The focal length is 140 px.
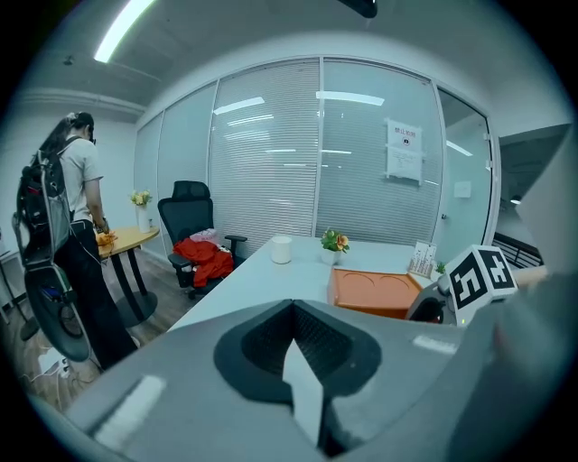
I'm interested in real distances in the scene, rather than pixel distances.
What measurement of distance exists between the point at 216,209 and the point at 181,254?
23.10 inches

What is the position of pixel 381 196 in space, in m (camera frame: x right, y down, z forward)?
(0.689, -0.283, 0.910)

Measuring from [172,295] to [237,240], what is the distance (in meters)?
1.022

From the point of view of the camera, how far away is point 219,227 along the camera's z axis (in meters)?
1.295

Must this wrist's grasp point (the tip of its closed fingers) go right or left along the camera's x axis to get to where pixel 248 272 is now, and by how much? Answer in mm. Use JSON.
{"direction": "left", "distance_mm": 155}

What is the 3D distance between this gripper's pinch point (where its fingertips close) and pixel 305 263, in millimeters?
448

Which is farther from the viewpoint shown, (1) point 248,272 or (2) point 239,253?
(2) point 239,253

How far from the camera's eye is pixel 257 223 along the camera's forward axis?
118.2 centimetres

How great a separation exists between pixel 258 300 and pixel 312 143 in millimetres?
1066

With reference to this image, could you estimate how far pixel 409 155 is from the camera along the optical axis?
2.521ft

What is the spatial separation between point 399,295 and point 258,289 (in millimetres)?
368

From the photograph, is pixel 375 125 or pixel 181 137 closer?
pixel 375 125

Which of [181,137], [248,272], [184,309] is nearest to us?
[248,272]

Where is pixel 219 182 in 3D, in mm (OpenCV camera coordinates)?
(-689, -485, 1172)

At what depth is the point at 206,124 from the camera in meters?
1.046

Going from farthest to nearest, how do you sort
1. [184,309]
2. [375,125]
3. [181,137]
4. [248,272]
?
1. [181,137]
2. [184,309]
3. [375,125]
4. [248,272]

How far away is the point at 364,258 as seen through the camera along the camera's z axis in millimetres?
598

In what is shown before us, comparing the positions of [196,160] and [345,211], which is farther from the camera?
[196,160]

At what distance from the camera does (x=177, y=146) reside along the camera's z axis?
1182mm

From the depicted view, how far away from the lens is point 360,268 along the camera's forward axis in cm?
51.0

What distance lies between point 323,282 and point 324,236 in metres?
0.185

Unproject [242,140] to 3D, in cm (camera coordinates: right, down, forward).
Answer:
(-42.5, -81.6, 102.1)

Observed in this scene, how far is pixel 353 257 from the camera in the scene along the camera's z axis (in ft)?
1.999

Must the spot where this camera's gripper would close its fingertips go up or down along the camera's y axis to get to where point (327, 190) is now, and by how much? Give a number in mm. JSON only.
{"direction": "up", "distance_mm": 377}

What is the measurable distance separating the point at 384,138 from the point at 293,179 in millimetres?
778

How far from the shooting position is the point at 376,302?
0.240 meters

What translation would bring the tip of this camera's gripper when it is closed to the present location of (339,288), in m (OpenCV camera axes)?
(0.100, 0.071, 0.175)
